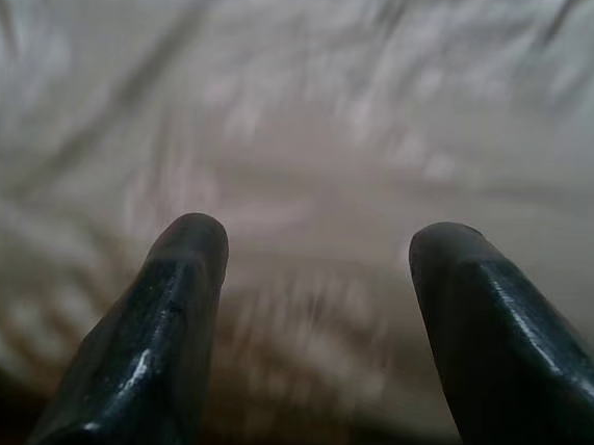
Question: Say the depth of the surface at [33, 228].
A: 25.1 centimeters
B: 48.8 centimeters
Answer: A

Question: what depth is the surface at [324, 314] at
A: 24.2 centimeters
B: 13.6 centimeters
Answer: A

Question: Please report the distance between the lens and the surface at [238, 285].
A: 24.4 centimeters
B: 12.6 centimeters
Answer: A

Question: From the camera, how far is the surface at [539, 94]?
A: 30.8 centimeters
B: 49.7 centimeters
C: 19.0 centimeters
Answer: A

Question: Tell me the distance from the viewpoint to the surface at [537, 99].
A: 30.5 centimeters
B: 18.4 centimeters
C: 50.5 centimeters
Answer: A

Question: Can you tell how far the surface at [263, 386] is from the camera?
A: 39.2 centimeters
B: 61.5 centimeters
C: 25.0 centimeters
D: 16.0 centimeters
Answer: C

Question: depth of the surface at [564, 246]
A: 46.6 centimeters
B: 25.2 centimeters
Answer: B

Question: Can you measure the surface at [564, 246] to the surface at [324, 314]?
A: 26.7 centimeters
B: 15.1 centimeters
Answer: B

